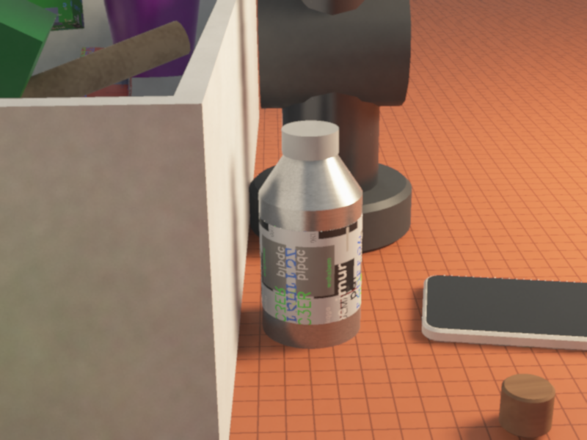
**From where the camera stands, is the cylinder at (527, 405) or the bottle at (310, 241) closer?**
The cylinder is closer.

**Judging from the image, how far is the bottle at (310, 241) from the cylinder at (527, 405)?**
Looks like 0.135 m.

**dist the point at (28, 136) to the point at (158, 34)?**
Estimated: 0.329 m.

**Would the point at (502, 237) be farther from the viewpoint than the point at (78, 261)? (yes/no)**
yes

